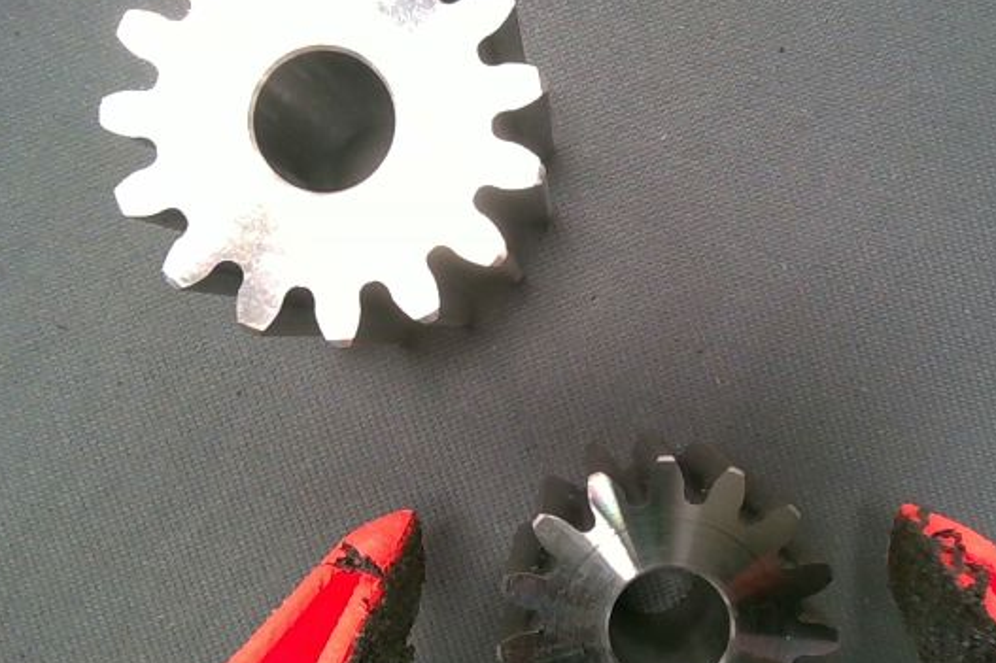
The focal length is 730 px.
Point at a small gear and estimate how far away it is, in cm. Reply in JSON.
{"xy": [339, 116], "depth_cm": 9.0}
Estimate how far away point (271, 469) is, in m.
0.108
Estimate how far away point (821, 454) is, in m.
0.109
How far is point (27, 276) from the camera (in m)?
0.107
